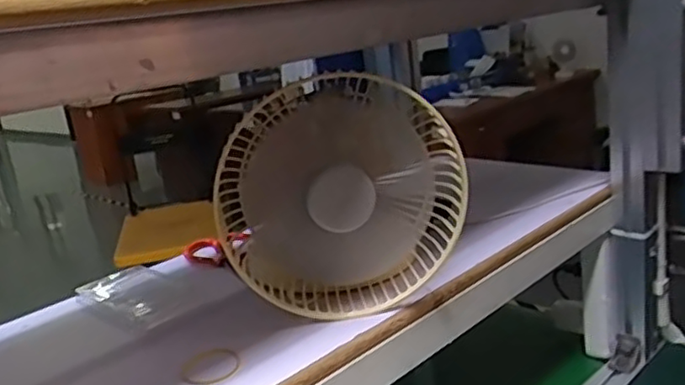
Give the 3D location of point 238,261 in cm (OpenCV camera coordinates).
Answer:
(-8.2, 5.4, 51.8)

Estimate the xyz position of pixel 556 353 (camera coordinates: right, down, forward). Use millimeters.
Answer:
(299, 225, 915)

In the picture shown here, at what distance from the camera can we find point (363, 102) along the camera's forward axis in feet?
1.761

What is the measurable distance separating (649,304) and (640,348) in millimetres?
57

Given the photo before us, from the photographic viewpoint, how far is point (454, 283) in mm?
594

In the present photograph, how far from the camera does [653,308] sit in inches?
32.51

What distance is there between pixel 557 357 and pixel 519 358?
5.6cm

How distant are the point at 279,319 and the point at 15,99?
0.961ft

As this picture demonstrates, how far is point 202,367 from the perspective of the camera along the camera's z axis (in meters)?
0.479

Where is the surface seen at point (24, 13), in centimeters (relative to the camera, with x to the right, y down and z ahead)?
(-13.3, -7.5, 27.5)

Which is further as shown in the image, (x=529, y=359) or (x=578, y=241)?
(x=529, y=359)

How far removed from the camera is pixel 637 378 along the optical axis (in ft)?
2.597

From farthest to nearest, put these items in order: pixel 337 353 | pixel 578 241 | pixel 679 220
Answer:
1. pixel 679 220
2. pixel 578 241
3. pixel 337 353

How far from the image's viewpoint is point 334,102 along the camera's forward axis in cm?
53.4

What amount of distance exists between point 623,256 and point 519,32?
7.001 ft

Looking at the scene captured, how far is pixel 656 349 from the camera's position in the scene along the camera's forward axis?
85.0 centimetres

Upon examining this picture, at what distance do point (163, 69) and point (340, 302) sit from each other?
0.898ft

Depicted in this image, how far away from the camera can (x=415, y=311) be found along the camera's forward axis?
1.802 feet

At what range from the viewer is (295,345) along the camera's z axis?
516 mm

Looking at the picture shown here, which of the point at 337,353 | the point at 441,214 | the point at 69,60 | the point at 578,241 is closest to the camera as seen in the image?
the point at 69,60

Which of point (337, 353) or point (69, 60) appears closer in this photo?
point (69, 60)

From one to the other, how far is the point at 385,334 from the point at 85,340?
10.07 inches

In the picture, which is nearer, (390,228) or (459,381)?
(390,228)
